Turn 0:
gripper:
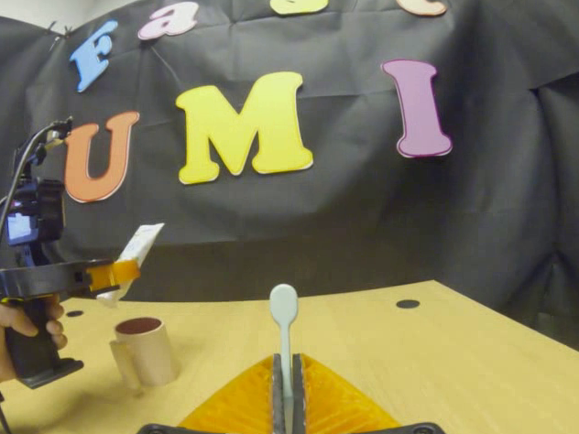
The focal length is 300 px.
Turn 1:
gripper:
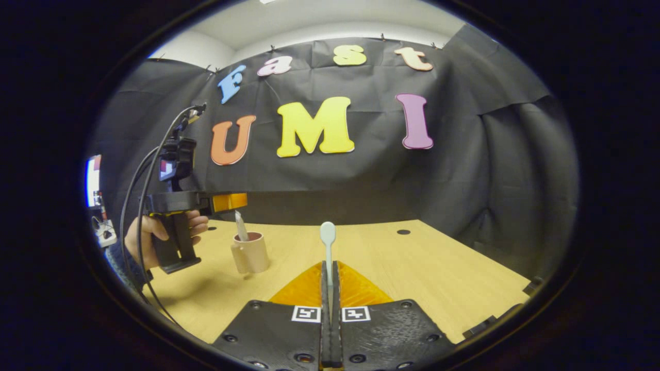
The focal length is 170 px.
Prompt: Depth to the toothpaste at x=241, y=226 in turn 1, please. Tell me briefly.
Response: I'd estimate 32.2 cm.

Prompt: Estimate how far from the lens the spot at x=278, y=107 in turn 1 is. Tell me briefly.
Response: I'd say 73.6 cm.

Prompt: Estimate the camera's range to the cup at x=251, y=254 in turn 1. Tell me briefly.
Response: It's about 31.6 cm away.

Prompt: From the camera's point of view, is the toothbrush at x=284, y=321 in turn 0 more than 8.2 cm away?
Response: Yes

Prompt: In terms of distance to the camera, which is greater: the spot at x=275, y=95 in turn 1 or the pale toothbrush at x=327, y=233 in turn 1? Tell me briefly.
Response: Probably the spot at x=275, y=95 in turn 1.

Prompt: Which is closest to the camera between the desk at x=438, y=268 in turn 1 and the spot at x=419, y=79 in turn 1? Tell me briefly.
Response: The desk at x=438, y=268 in turn 1, I think.

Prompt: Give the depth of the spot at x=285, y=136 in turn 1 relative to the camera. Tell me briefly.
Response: About 73.0 cm.

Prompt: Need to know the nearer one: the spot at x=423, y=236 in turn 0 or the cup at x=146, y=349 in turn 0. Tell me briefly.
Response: It looks like the cup at x=146, y=349 in turn 0 is nearer.

